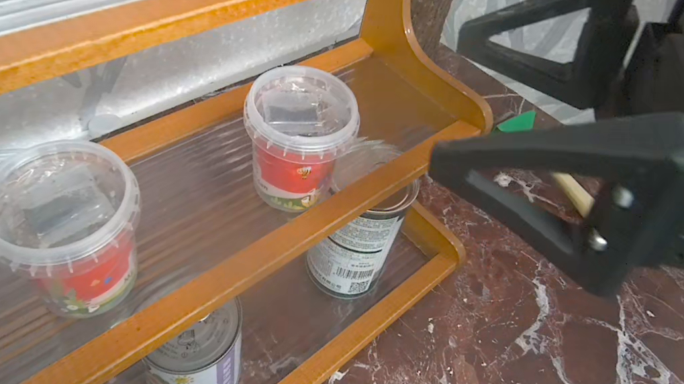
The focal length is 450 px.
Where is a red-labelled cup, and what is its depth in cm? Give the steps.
Position in the image: (299, 106)
Edge pixels: (257, 191), (325, 72)
Span in pixels = sqrt((325 - 257)^2 + (191 - 72)^2) = 137 px
Real span ≈ 8.3 cm
Distance from the camera = focal length * real span / span in pixels = 450 * 8.3 / 137 = 27.3 cm
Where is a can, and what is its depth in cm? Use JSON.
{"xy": [191, 368], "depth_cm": 28.9}
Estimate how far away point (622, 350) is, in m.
0.44
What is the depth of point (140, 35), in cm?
16.8
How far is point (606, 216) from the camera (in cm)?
15.7
